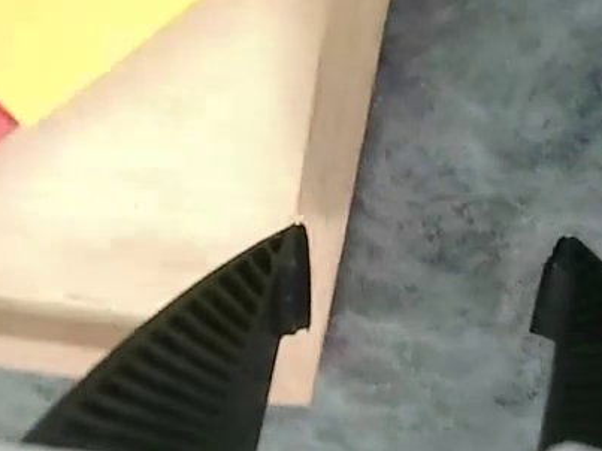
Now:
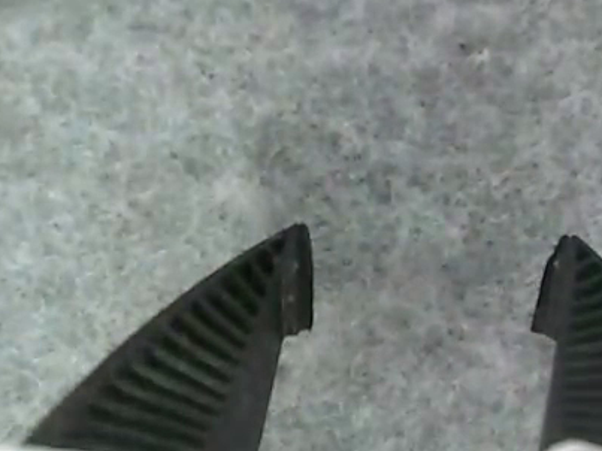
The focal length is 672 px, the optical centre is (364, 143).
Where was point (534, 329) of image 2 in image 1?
on the gripper
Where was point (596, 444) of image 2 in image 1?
on the gripper
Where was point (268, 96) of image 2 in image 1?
hidden
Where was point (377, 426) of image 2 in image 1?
out of view
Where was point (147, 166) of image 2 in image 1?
[472, 403]
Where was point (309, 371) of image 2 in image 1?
out of view
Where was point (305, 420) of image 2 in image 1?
out of view
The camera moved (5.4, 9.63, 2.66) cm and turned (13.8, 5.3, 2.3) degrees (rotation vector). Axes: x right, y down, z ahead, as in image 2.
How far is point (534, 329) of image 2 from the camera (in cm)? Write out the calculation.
In image 1: it moves with the camera, so can't triangulate
Depth ≈ 12.2 cm
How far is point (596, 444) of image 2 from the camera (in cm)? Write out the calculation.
In image 1: it moves with the camera, so can't triangulate
Depth ≈ 8.1 cm
